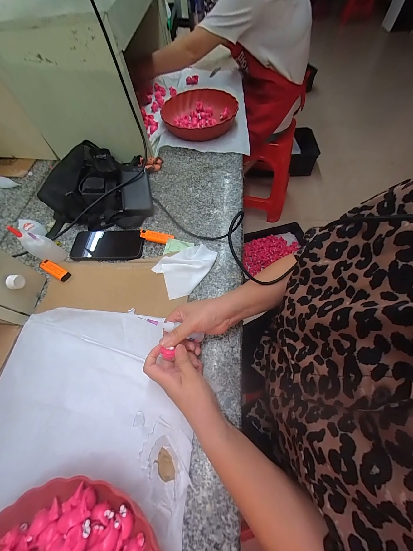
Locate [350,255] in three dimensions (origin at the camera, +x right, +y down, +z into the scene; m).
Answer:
(0.162, -0.022, 0.231)

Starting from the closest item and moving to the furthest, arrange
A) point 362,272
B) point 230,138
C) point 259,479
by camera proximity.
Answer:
point 362,272 < point 259,479 < point 230,138

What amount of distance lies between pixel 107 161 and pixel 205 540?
2.525ft

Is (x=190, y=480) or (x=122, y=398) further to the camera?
(x=122, y=398)

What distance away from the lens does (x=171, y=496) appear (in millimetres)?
274

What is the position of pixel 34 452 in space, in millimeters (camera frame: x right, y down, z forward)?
(-244, 251, 292)

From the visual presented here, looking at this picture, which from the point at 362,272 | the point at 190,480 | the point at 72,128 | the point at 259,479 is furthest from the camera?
the point at 72,128

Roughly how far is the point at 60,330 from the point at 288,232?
131.0cm

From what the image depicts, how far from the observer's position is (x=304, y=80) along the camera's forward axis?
0.931 metres

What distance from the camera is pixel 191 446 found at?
0.981 ft

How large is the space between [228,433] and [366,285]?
0.250 m

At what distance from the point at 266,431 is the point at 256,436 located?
0.022 meters

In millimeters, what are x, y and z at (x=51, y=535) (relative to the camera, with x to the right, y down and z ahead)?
(-188, 316, 249)

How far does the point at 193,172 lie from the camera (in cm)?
60.5

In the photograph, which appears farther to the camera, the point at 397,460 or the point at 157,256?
the point at 157,256

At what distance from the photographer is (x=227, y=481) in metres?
0.249

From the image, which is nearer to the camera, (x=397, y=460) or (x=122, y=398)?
(x=397, y=460)

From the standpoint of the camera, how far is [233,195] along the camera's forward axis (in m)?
0.548

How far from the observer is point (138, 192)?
1.710 ft

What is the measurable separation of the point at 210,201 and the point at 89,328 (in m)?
0.405

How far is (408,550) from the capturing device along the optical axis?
0.143 metres

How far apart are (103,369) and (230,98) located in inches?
35.02

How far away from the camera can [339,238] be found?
0.245 m
